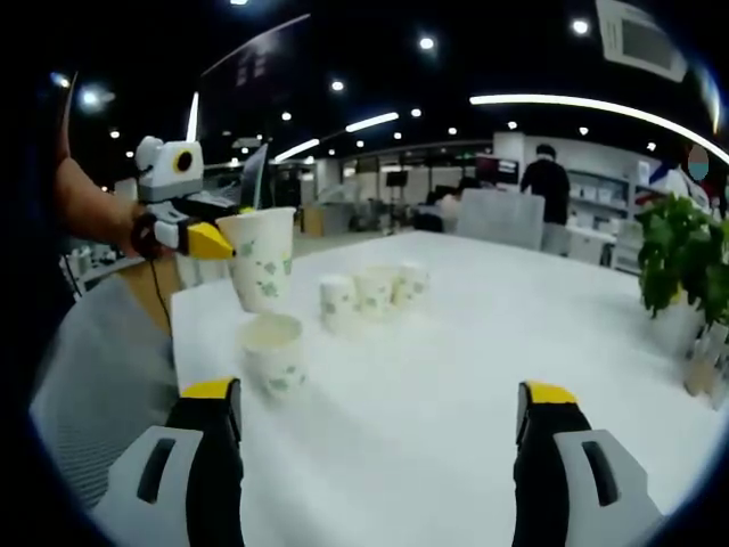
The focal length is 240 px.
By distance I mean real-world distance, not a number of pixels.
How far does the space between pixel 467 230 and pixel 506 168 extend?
2113 mm

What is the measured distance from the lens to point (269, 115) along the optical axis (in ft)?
11.37

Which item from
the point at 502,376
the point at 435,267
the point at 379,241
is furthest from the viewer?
the point at 379,241

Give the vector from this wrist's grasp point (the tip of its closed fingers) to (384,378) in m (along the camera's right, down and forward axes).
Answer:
(0.000, 0.067, 0.145)

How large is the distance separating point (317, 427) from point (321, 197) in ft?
17.27

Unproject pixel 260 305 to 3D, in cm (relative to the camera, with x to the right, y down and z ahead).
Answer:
(-9.6, 2.4, 18.4)

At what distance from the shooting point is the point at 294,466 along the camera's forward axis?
15.4 cm

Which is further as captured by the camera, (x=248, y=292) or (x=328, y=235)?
(x=328, y=235)

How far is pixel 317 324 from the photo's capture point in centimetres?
39.7

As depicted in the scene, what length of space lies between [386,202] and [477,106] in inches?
113.58

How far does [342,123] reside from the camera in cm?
433.6

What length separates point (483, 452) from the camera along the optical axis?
160 mm

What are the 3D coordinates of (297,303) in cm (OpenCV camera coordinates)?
(-15.7, 5.4, 47.1)

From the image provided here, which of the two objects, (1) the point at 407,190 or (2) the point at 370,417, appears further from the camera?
(1) the point at 407,190

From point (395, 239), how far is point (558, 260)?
73.3 centimetres

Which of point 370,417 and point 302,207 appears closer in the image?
point 370,417

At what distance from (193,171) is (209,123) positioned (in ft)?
16.10

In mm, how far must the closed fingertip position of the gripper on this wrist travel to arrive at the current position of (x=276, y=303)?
117

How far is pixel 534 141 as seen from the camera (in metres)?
3.59

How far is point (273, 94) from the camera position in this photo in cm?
276.4

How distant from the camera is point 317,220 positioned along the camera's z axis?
502.3 cm

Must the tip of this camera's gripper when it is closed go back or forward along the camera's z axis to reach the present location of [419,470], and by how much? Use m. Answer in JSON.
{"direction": "forward", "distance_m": 0.026}

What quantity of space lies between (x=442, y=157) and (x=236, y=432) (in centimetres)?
573.5

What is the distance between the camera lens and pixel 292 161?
4.83 meters

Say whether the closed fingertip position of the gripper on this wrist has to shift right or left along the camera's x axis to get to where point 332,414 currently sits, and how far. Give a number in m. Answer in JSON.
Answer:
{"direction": "left", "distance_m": 0.056}

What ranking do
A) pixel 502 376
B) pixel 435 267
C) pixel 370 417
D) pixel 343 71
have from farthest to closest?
pixel 343 71, pixel 435 267, pixel 502 376, pixel 370 417

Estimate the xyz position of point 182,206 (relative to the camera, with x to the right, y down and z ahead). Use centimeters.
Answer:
(-21.5, -7.8, 19.8)
